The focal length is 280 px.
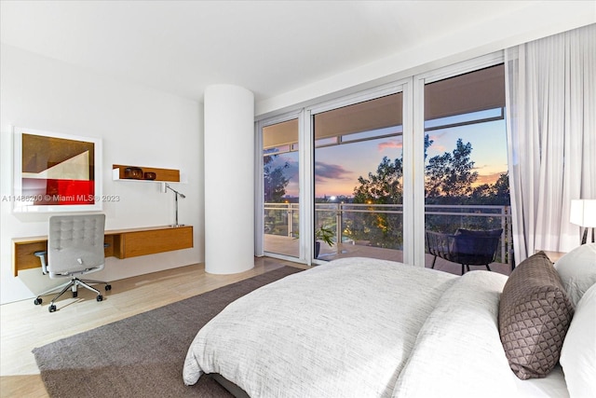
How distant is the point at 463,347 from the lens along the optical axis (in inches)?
37.0

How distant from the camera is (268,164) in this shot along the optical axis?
5004 millimetres

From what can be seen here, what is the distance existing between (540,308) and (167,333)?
7.84 ft

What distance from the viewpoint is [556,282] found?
3.79ft

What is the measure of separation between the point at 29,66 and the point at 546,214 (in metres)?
5.45

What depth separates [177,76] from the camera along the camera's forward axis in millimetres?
3695

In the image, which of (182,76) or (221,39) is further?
(182,76)

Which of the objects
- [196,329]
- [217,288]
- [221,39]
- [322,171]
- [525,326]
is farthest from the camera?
[322,171]

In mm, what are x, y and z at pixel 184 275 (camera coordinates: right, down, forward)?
(-1605, 1083, 3955)

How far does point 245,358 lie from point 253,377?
0.09 meters

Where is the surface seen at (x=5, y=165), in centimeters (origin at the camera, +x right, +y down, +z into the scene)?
(-309, -35, 294)

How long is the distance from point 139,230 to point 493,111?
428cm

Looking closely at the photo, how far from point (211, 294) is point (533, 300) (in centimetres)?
292

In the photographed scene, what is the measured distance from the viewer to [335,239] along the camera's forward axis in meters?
4.28

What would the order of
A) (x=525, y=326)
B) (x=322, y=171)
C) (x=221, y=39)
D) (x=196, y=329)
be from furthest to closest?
(x=322, y=171) > (x=221, y=39) > (x=196, y=329) > (x=525, y=326)

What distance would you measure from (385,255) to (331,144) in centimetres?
178

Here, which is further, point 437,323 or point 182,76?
point 182,76

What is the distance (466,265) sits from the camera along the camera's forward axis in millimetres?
3076

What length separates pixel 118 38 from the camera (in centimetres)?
282

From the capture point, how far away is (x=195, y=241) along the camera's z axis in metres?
4.64

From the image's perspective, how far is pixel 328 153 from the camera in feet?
13.9

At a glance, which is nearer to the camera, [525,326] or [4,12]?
[525,326]

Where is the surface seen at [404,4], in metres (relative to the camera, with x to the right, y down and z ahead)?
(0.91, -1.65, 2.37)
